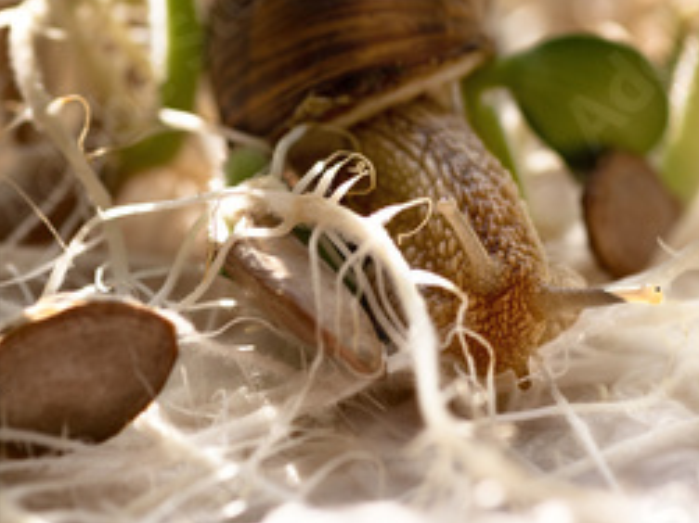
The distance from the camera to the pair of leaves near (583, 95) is 0.17 m.
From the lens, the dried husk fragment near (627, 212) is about 0.17 m away.
